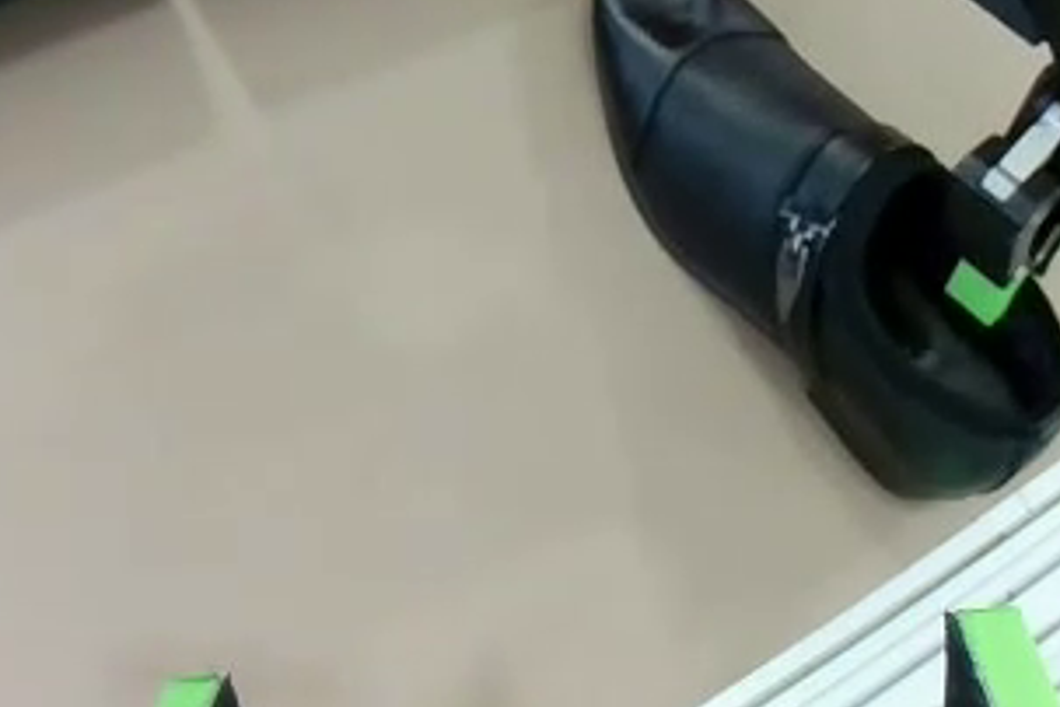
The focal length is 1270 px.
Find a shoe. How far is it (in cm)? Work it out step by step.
Location: (802, 208)
Opposite edges: (722, 295), (898, 135)
Apparent size = sqrt((898 - 722)**2 + (295 - 135)**2) = 238 px
Real size ~ 9.4 cm
Distance from the camera = focal length * real size / apparent size = 1270 * 9.4 / 238 = 50.2 cm
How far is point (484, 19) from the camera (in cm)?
54.0
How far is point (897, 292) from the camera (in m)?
0.465
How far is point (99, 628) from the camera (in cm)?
44.3
